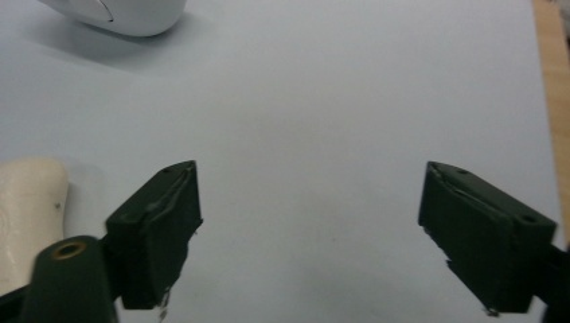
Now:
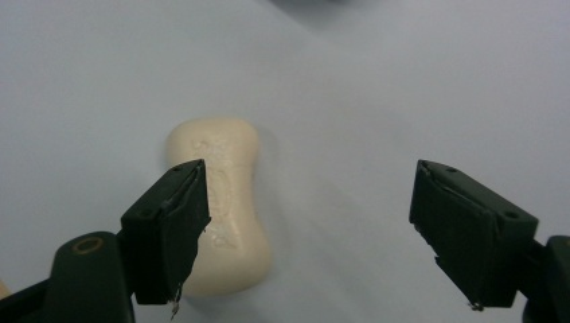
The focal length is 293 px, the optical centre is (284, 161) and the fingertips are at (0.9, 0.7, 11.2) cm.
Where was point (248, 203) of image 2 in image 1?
[36, 231]
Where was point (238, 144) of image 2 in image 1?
[24, 176]
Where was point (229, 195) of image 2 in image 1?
[5, 226]
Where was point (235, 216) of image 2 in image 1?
[13, 246]
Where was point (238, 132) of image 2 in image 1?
[26, 166]
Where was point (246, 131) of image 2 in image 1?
[41, 163]
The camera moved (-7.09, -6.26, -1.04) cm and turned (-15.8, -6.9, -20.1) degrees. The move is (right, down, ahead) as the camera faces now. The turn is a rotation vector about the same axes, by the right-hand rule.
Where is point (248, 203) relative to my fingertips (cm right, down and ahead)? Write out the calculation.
Same point in image 1: (36, 231)
Lens distortion: small
With the camera's turn undone = (36, 231) rotated by (15.8, 6.9, 20.1) degrees = (94, 72)
Shift in x = 94 - 248 = -154 px
Pixels from centre = 94 - 284 = -190 px
Depth = (focal length * move right - pixels from centre * move ahead) / shift = (293 * (-7.09) - (-190) * (-1.04)) / (-154) = (-2077.37 - 197.6) / (-154) = -2274.97 / (-154) = 14.8 cm
Right of the camera = (x - centre x) * depth / focal length = (248 - 284) * 14.8 / 293 = -1.8 cm
Down from the camera = (y - centre y) * depth / focal length = (203 - 161) * 14.8 / 293 = 2.1 cm
Offset = (right, down, depth) - fingertips = (-1.8, 2.1, 14.8) - (0.9, 0.7, 11.2) = (-2.7, 1.4, 3.6) cm
Is that point where the fingertips would close? no
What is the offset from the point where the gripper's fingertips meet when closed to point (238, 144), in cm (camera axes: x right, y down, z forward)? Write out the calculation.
Same point in image 1: (24, 176)
Lens distortion: small
With the camera's turn undone = (24, 176) rotated by (15.8, 6.9, 20.1) degrees = (91, 15)
Shift in x = 91 - 238 = -147 px
Pixels from centre = 91 - 284 = -193 px
Depth = (focal length * move right - pixels from centre * move ahead) / shift = (293 * (-7.09) - (-193) * (-1.04)) / (-147) = (-2077.37 - 200.72) / (-147) = -2278.09 / (-147) = 15.5 cm
Right of the camera = (x - centre x) * depth / focal length = (238 - 284) * 15.5 / 293 = -2.4 cm
Down from the camera = (y - centre y) * depth / focal length = (144 - 161) * 15.5 / 293 = -0.9 cm
Offset = (right, down, depth) - fingertips = (-2.4, -0.9, 15.5) - (0.9, 0.7, 11.2) = (-3.3, -1.6, 4.3) cm
Is that point where the fingertips would close? no
